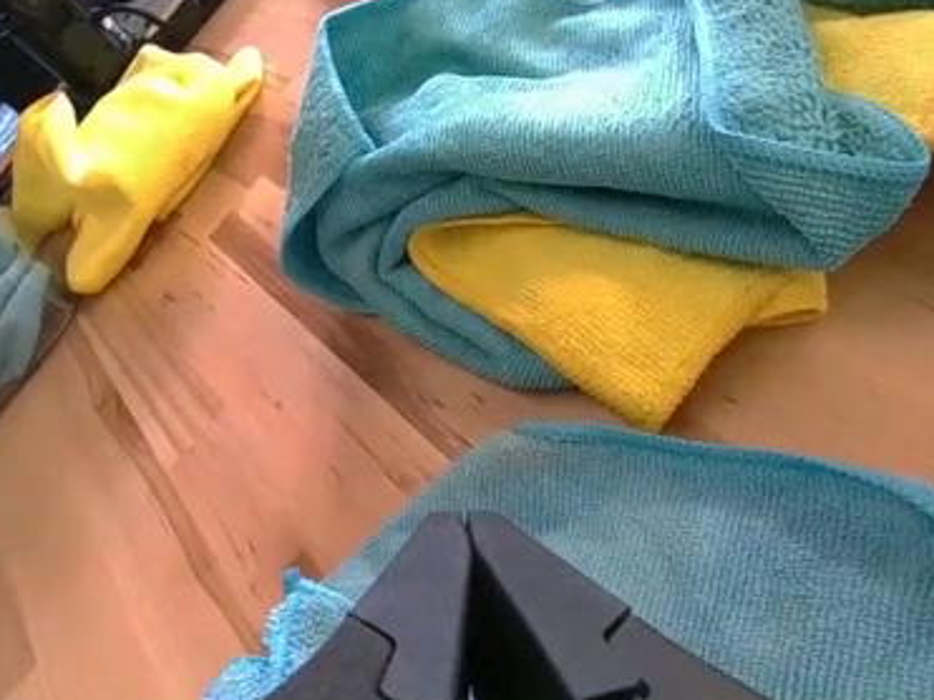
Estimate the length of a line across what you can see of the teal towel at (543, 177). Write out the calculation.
True span ~ 19.8 cm
Edge pixels: (287, 205), (915, 138)
Apparent span = sqrt((915 - 287)**2 + (205 - 138)**2) = 632 px
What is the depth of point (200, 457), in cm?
34.9
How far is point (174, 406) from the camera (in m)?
0.377
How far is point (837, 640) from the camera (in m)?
0.177
